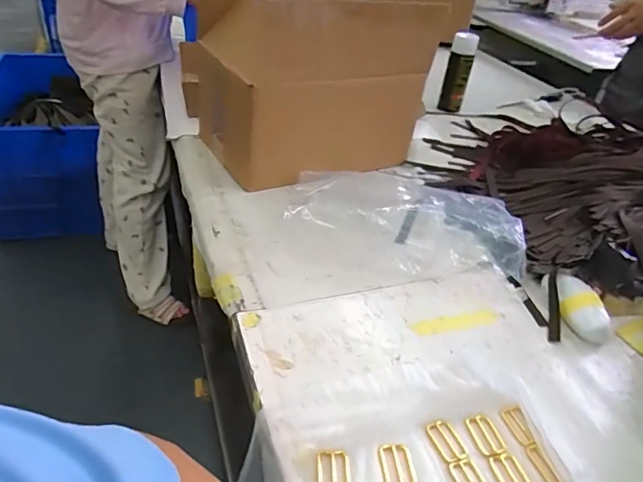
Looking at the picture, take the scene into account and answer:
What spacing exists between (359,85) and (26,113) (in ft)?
5.719

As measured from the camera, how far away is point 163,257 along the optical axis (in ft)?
5.242

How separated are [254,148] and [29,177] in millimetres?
1255

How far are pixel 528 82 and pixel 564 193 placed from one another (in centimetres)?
79.7

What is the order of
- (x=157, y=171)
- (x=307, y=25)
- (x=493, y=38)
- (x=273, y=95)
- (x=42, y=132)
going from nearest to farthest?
(x=307, y=25)
(x=273, y=95)
(x=157, y=171)
(x=42, y=132)
(x=493, y=38)

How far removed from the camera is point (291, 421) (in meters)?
0.498

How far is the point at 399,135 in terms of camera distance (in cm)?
96.8

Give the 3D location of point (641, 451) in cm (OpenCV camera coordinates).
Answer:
(35.6, 23.4, 53.9)

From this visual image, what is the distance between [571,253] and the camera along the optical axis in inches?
29.46

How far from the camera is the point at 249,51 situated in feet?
2.634

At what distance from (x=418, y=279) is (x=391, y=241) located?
9.5 cm

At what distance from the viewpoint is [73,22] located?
1295 millimetres

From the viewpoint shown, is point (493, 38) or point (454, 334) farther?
point (493, 38)

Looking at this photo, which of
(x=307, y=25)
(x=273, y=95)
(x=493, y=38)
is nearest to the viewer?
(x=307, y=25)

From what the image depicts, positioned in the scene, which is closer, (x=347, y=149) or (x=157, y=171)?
(x=347, y=149)

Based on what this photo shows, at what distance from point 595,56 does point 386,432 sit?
1.677 m

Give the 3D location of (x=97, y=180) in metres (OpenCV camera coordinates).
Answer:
(-0.807, -0.216, 1.746)

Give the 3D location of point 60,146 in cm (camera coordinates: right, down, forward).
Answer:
(-91.4, -33.1, 169.8)

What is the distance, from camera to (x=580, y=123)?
125.1 centimetres

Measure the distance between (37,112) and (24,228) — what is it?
1.588 ft

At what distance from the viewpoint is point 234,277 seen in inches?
26.64

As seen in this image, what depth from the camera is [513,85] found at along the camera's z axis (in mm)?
1501

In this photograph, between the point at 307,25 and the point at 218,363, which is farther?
the point at 218,363
